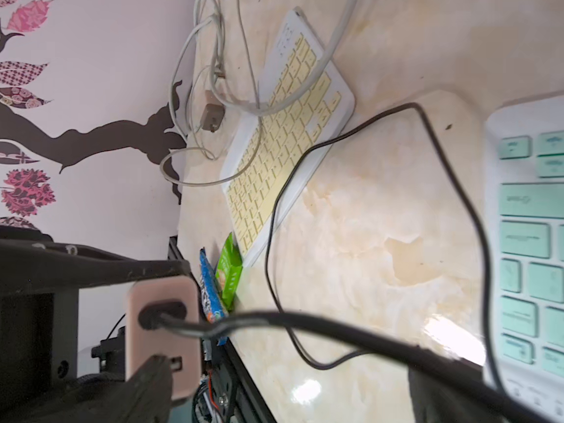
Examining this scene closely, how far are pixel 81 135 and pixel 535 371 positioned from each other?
72.6 cm

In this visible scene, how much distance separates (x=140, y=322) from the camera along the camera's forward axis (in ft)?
0.409

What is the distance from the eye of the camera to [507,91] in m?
0.163

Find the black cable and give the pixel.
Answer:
(336, 333)

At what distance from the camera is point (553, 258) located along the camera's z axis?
0.148 m

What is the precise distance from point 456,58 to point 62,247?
0.224m

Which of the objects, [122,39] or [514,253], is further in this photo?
[122,39]

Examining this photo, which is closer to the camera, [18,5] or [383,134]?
[383,134]

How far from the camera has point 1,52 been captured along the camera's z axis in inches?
21.21

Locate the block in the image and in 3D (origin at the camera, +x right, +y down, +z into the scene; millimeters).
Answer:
[162, 340], at (-44, 44, 126)

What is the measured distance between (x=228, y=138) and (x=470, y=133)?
359mm

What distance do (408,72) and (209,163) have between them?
39.9 cm

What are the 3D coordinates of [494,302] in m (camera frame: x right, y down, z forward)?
(0.109, 0.043, 0.171)

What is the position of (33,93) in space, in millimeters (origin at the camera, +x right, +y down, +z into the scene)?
(-441, -196, 578)

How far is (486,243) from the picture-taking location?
173 mm

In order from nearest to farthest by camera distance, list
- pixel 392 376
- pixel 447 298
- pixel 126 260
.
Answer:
pixel 126 260, pixel 447 298, pixel 392 376

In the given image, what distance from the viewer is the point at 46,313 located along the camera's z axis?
170 millimetres

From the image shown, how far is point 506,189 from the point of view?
162mm

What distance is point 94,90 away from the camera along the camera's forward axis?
0.621 m
